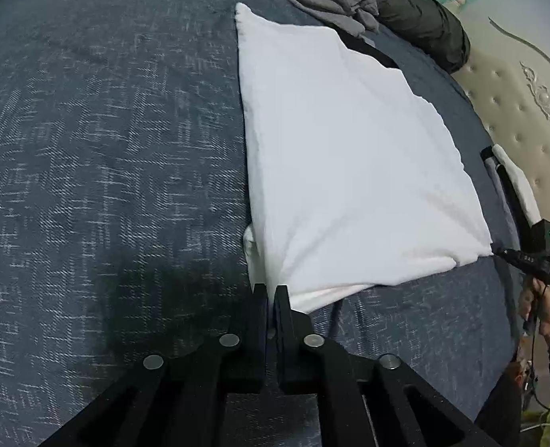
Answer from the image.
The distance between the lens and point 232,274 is 5 in.
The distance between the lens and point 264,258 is 5 in.
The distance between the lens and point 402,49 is 23 in.
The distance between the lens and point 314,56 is 9 in.
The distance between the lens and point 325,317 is 6 in.
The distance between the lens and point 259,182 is 6 in.
